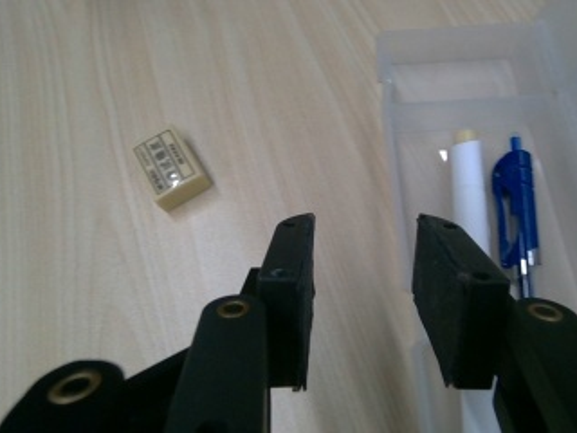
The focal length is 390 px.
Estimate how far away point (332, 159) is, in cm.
17.9
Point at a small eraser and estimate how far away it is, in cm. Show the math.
Pixel: (179, 181)
Endpoints: (150, 137), (188, 199)
Span in pixels = sqrt((188 - 150)**2 + (199 - 137)**2) = 73 px
True span ~ 3.2 cm
Depth = focal length * true span / span in pixels = 390 * 3.2 / 73 = 17.1 cm
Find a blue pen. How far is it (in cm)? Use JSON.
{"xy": [511, 175], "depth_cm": 15.9}
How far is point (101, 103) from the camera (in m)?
0.20
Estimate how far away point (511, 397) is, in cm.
6.7
